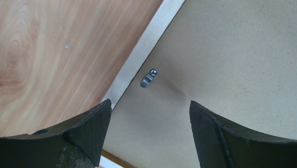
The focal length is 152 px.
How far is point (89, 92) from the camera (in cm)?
17.6
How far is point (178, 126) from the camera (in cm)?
18.4
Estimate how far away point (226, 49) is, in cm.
15.1
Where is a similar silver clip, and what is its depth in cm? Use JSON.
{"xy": [149, 77], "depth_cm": 16.2}
